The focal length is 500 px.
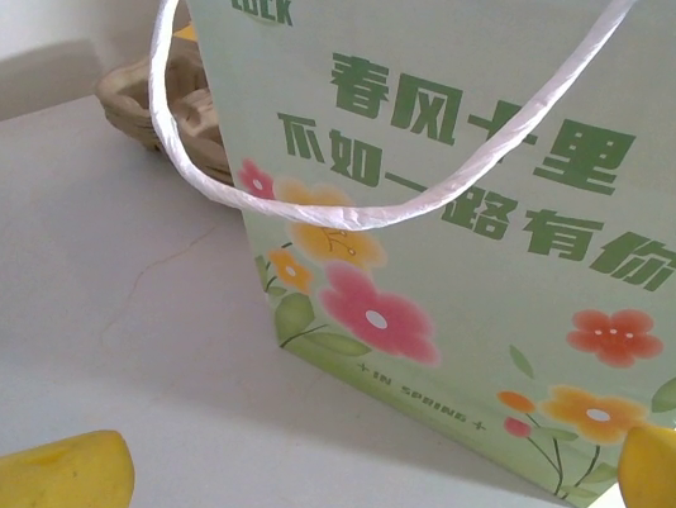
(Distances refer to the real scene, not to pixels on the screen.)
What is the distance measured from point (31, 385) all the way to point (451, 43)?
13.02 inches

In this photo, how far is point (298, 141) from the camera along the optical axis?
18.4 cm

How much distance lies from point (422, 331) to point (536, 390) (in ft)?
0.179

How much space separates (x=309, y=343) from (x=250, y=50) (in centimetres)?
18.7

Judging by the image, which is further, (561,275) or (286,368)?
(286,368)

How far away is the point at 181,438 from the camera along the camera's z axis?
0.970 ft

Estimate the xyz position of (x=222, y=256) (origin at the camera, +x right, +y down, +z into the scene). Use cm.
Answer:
(-9.0, 0.2, 39.7)

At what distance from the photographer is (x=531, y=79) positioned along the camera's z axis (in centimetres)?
11.7

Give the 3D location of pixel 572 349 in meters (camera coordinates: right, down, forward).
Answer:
(0.085, 0.034, 0.174)

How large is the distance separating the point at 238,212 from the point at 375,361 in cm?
21.2

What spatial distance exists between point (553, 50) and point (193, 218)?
36.1 cm

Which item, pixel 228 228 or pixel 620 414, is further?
pixel 228 228

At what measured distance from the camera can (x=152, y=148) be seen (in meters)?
0.493

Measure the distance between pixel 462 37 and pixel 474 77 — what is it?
1.0 cm

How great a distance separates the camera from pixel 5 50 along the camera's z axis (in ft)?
1.751

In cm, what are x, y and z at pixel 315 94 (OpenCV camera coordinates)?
(-0.7, -5.1, 16.2)

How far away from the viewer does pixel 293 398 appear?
0.311m

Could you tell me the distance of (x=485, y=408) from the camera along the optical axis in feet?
0.787

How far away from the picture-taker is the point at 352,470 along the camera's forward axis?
0.912 ft

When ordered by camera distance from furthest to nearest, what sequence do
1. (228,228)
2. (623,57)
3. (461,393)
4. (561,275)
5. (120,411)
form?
1. (228,228)
2. (120,411)
3. (461,393)
4. (561,275)
5. (623,57)

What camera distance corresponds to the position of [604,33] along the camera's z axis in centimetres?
9.2

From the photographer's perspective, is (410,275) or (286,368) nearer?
(410,275)

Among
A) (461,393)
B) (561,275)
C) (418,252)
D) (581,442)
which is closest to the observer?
(561,275)
